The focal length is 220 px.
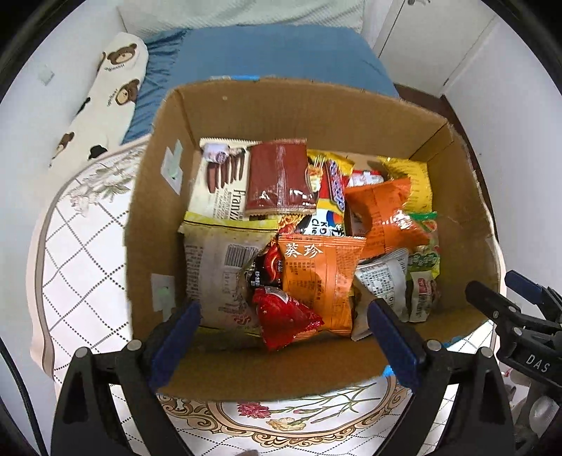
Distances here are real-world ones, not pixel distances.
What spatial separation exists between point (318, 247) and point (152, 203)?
14.7 cm

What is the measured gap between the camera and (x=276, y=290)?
0.583ft

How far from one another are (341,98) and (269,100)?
7.5cm

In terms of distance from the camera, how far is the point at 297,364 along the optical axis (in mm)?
153

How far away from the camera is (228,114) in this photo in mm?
193

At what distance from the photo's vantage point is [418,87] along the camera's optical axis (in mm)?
1368

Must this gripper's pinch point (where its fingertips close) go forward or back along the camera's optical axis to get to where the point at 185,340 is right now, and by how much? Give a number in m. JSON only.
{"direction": "back", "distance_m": 0.041}

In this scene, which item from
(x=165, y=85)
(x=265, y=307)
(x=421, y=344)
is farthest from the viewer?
(x=165, y=85)

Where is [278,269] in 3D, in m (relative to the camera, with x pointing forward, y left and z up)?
(0.201, 0.006, -0.028)

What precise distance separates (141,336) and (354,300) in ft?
0.63

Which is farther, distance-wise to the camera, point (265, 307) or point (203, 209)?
point (203, 209)

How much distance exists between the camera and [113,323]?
0.586 feet

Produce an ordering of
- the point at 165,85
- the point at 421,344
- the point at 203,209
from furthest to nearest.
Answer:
the point at 165,85 > the point at 203,209 > the point at 421,344

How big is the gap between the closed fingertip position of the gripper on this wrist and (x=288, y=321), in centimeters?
5.1

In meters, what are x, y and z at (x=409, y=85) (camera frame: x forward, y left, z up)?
(1.369, -1.172, 1.443)

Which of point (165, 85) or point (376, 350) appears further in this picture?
point (165, 85)

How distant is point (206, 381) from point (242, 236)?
0.397ft

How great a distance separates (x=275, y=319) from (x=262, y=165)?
14.2 cm

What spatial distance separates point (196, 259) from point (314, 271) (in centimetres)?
10.1

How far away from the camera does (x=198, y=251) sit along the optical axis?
173 millimetres

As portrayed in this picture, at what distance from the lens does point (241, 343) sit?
201 millimetres

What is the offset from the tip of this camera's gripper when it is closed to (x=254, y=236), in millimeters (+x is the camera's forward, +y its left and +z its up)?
(52, 25, 37)

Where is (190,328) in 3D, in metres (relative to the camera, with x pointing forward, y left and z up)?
(0.096, 0.048, -0.045)

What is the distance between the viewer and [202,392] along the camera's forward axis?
104 mm

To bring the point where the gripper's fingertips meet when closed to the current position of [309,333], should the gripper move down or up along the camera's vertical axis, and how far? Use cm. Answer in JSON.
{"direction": "down", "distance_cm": 5.8}

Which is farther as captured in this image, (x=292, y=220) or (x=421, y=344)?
(x=292, y=220)

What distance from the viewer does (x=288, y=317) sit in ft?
0.55
